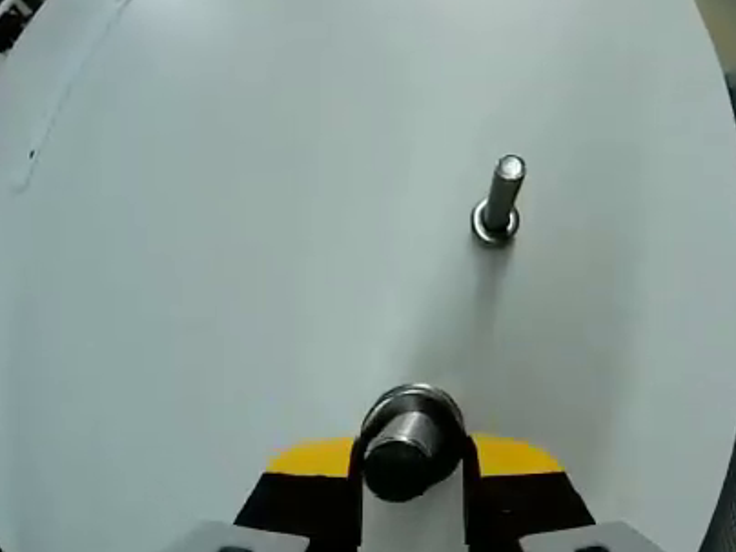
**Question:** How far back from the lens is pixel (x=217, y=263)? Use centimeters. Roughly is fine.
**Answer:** ~19 centimeters

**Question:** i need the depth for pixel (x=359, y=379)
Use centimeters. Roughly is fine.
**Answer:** ~16 centimeters

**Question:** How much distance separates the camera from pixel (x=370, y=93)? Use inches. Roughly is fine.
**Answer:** ~8 inches

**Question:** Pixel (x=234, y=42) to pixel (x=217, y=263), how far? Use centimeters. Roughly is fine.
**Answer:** ~16 centimeters

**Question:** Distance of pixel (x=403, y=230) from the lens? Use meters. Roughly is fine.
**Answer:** ~0.17 meters

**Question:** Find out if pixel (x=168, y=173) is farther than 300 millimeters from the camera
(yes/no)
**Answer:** no

